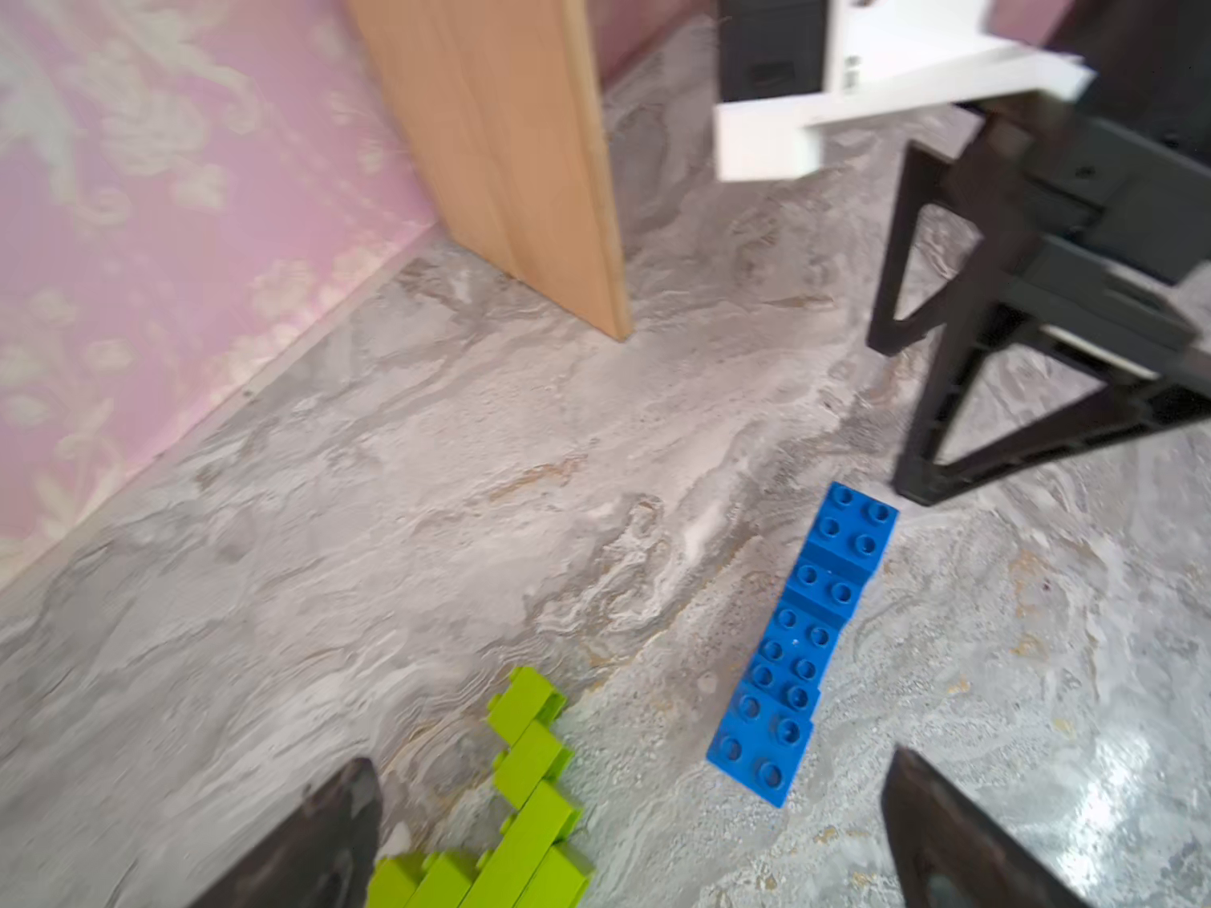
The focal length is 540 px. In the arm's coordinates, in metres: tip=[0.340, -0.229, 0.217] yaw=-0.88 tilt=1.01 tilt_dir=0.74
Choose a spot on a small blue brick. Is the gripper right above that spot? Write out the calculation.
Small blue brick: at (786, 676)
Where the gripper would land: (670, 803)
Gap right in the image ≈ 0.053 m
Gap up in the image ≈ 0.043 m
Image right, in the arm's axes = (cos(yaw), sin(yaw)) = (cos(-0.88), sin(-0.88)) = (0.637, -0.771)
Image up, in the arm's axes = (-sin(yaw), cos(yaw)) = (0.771, 0.637)
Move = gap right × image right + gap up × image up = 0.053 × (0.637, -0.771) + 0.043 × (0.771, 0.637) = (0.067, -0.013) m
New position = tip + move = (0.340, -0.229) + (0.067, -0.013) = (0.407, -0.242) m
Length of the move = √(0.067² + (-0.013)²) = 0.068 m
Lined up (within 0.02 m)? 0.068 ≥ 0.02, so no
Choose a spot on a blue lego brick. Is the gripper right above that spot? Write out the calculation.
Blue lego brick: at (764, 736)
Where the gripper would land: (670, 803)
Gap right in the image ≈ 0.039 m
Gap up in the image ≈ 0.019 m
Image right, in the arm's axes = (cos(yaw), sin(yaw)) = (cos(-0.88), sin(-0.88)) = (0.637, -0.771)
Image up, in the arm's axes = (-sin(yaw), cos(yaw)) = (0.771, 0.637)
Move = gap right × image right + gap up × image up = 0.039 × (0.637, -0.771) + 0.019 × (0.771, 0.637) = (0.039, -0.018) m
New position = tip + move = (0.340, -0.229) + (0.039, -0.018) = (0.379, -0.247) m
Length of the move = √(0.039² + (-0.018)²) = 0.043 m
Lined up (within 0.02 m)? 0.043 ≥ 0.02, so no
